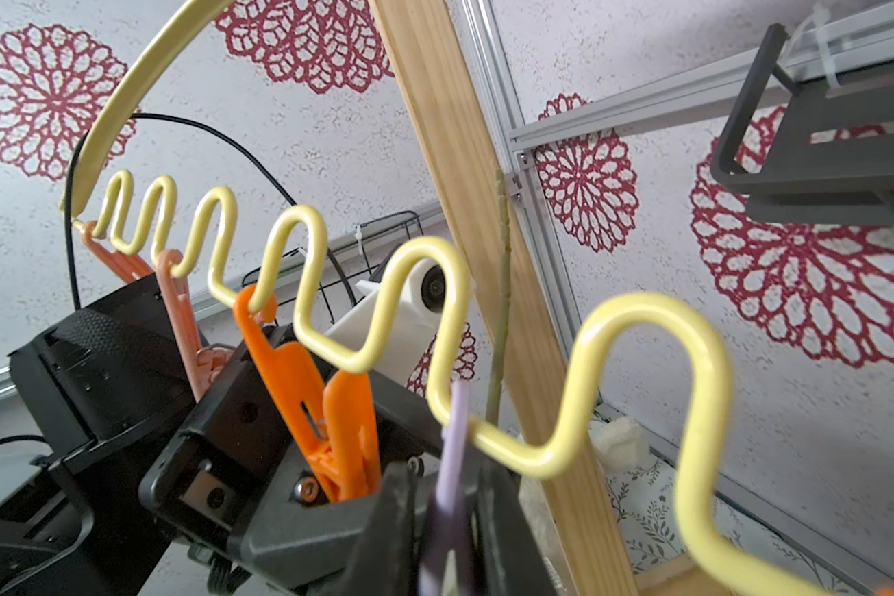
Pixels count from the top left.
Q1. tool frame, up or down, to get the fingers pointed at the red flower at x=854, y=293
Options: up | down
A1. down

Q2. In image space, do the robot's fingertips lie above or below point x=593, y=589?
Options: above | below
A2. above

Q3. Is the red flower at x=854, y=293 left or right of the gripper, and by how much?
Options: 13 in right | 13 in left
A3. 13 in right

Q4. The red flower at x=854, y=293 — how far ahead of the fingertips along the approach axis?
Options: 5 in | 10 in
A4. 10 in

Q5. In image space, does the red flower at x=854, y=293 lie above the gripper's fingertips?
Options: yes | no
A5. yes

